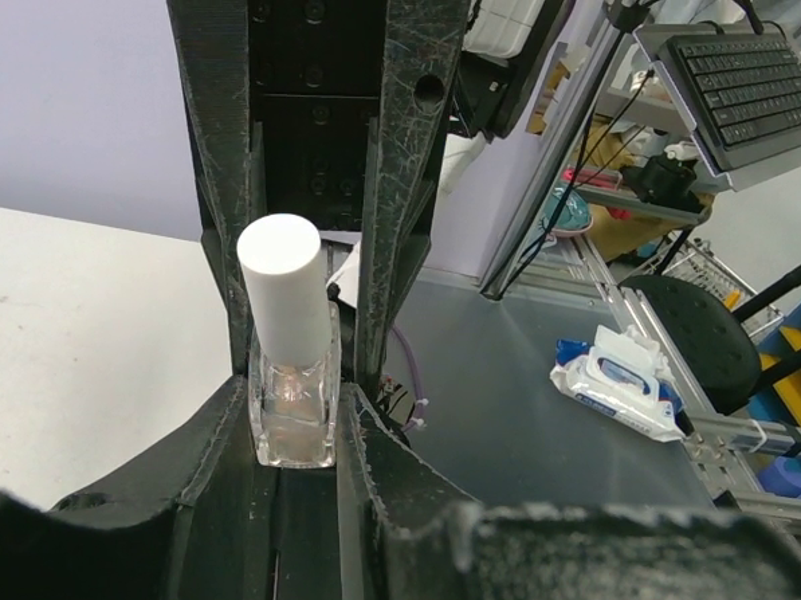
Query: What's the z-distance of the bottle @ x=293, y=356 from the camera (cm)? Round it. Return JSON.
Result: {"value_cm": 13}
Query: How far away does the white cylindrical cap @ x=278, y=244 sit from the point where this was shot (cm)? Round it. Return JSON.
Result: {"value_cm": 11}
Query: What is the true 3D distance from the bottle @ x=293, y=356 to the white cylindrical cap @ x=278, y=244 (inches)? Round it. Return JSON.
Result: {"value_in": 1}
